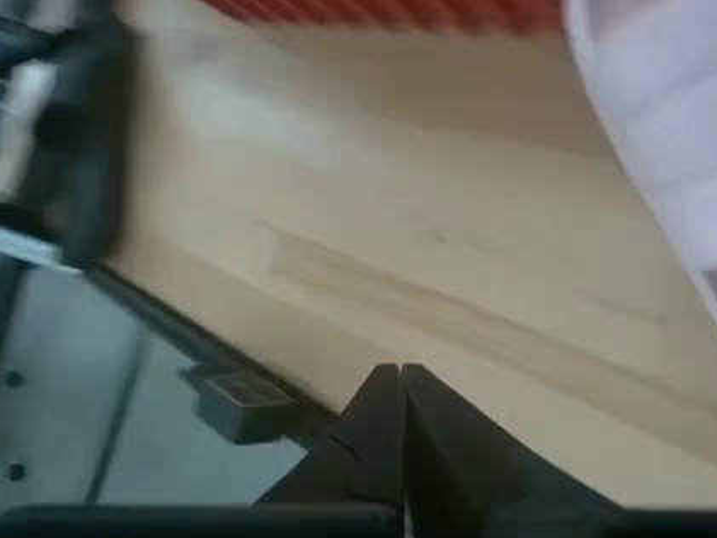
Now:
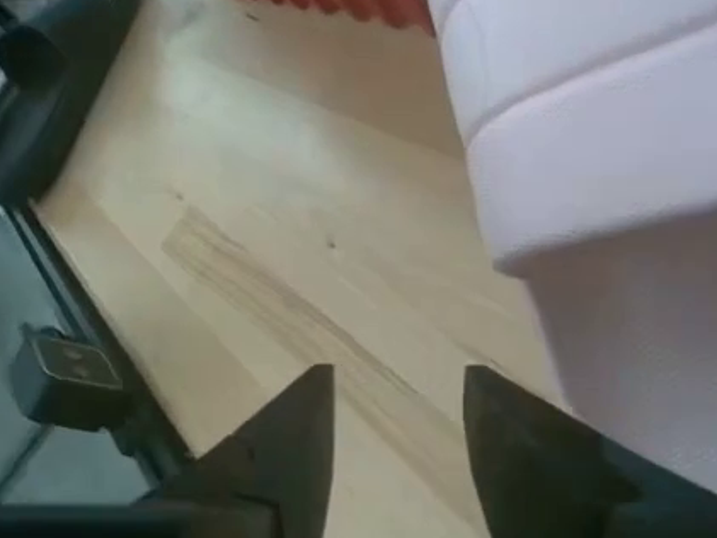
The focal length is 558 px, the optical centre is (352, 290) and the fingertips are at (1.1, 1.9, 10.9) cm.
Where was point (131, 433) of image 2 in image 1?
[306, 433]
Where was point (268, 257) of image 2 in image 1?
[381, 261]
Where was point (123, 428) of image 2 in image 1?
[300, 431]
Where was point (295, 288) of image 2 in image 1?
[417, 281]
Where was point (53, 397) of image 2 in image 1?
[249, 422]
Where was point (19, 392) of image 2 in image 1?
[218, 425]
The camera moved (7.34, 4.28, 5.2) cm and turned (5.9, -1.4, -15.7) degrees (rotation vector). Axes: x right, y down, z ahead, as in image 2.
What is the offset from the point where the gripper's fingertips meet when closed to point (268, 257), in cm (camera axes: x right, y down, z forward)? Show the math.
Same point in image 1: (381, 261)
Lens distortion: small
With the camera's turn undone = (381, 261) rotated by (-5.9, 1.4, 15.7) degrees = (394, 329)
Shift in x = 394 - 268 = 126 px
Pixels from centre = 394 - 352 = 42 px
Depth = (focal length · move right - pixels from centre · move ahead) / shift = (558 · 7.34 - 42 · 5.2) / 126 = (4095.72 - 218.4) / 126 = 3877.32 / 126 = 30.8 cm
Right of the camera = (x - centre x) · depth / focal length = (268 - 352) · 30.8 / 558 = -4.6 cm
Down from the camera = (y - centre y) · depth / focal length = (257 - 290) · 30.8 / 558 = -1.8 cm
From the fingertips = (right, down, depth) - fingertips = (-4.6, -1.8, 30.8) - (1.1, 1.9, 10.9) = (-5.7, -3.7, 19.9) cm
Between the fingers? no
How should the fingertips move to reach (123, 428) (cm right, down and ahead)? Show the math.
Same point in image 1: (300, 431)
Lens distortion: small
With the camera's turn undone = (300, 431) rotated by (-5.9, 1.4, 15.7) degrees = (267, 474)
Shift in x = 267 - 123 = 144 px
Pixels from centre = 267 - 352 = -85 px
Depth = (focal length · move right - pixels from centre · move ahead) / shift = (558 · 7.34 - (-85) · 5.2) / 144 = (4095.72 - (-442)) / 144 = 4537.72 / 144 = 31.5 cm
Right of the camera = (x - centre x) · depth / focal length = (123 - 352) · 31.5 / 558 = -12.9 cm
Down from the camera = (y - centre y) · depth / focal length = (428 - 290) · 31.5 / 558 = 7.8 cm
From the fingertips = (right, down, depth) - fingertips = (-12.9, 7.8, 31.5) - (1.1, 1.9, 10.9) = (-14.0, 5.9, 20.6) cm
Between the fingers? no
